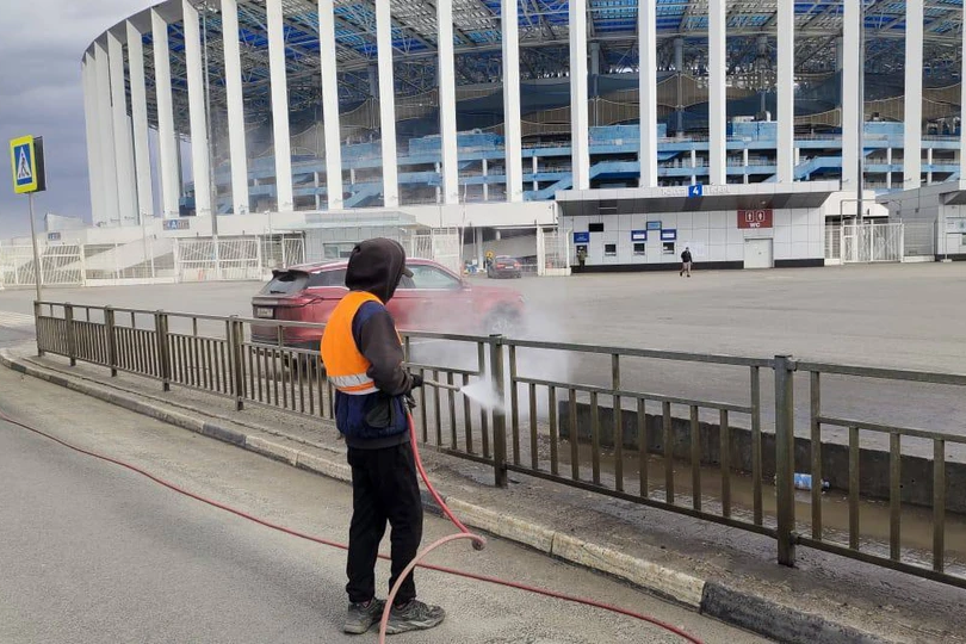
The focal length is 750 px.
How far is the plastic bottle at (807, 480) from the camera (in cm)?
567.6
